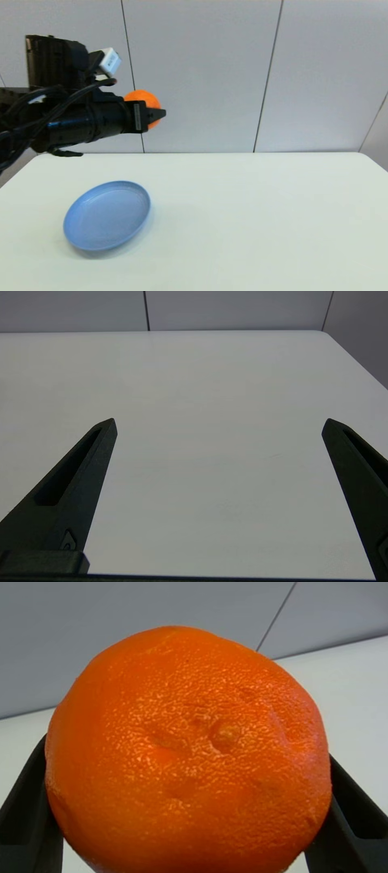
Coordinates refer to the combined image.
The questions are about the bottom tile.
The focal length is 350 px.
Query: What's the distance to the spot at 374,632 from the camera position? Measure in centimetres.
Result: 68.7 cm.
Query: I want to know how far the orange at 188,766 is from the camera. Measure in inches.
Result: 2.5 in.
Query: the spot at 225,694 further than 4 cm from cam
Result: Yes.
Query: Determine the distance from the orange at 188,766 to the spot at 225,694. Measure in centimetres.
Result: 1.7 cm.
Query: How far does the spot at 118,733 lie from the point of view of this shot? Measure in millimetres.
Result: 66 mm.
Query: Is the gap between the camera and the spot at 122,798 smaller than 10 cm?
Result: Yes.
